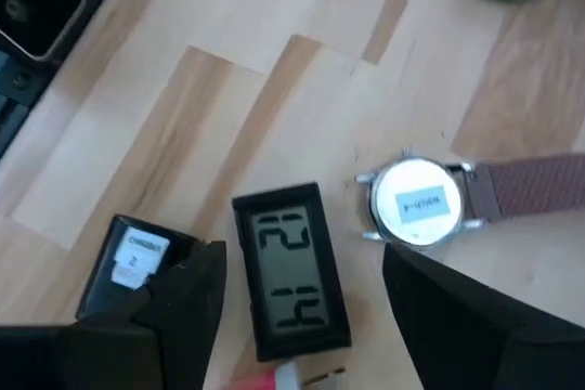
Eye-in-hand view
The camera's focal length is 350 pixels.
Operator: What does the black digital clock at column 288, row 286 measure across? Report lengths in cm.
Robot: Approx. 3.3 centimeters.
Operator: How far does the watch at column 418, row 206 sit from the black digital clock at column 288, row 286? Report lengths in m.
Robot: Approx. 0.060 meters.
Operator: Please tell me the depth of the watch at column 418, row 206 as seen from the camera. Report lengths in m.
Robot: Approx. 0.138 meters.
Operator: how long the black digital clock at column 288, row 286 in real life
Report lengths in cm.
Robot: Approx. 6.2 centimeters.
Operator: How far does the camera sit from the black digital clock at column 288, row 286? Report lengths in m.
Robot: Approx. 0.133 meters.
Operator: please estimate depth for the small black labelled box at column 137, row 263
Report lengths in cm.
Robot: Approx. 11.8 centimeters.
